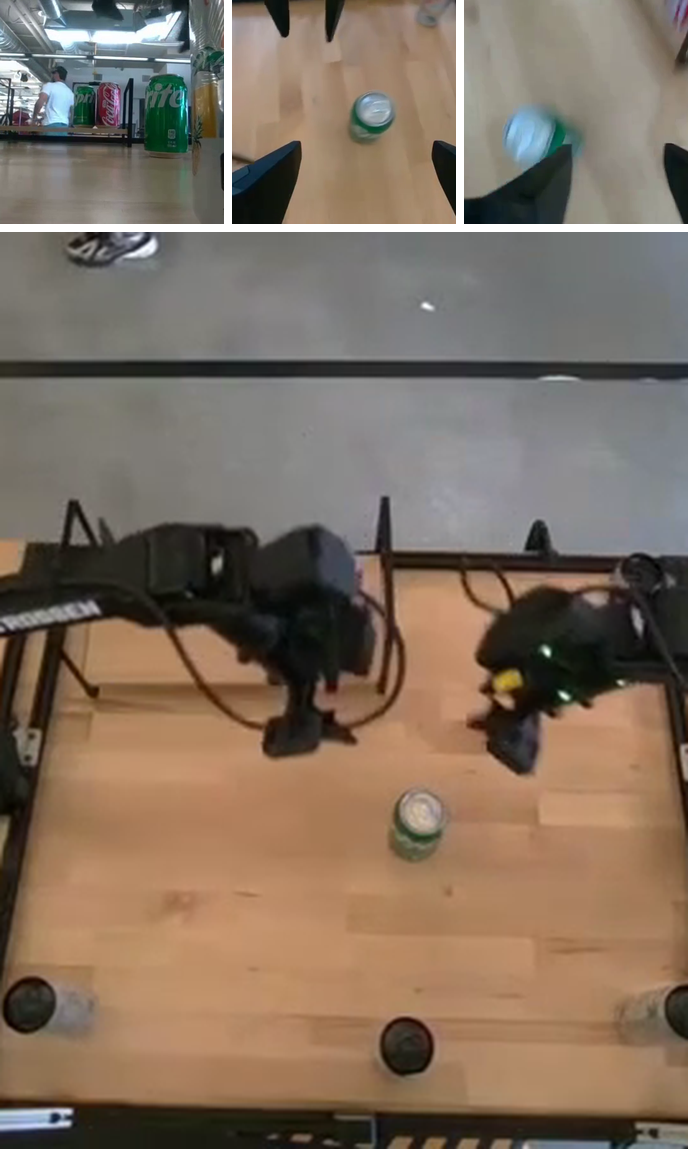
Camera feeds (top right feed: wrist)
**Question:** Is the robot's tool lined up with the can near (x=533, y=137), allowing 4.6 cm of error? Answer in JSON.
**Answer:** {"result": false}

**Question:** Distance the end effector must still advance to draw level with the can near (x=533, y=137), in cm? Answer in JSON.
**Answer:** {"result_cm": 10.4}

